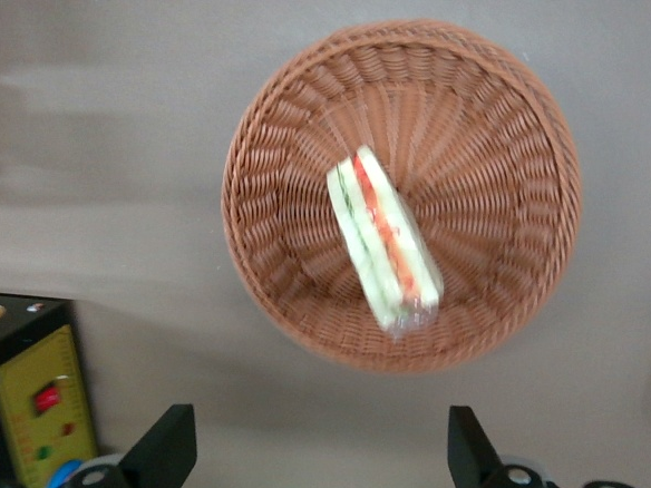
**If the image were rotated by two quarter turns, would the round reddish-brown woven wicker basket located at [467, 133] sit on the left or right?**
left

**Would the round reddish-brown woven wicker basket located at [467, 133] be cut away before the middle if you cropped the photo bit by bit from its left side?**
no

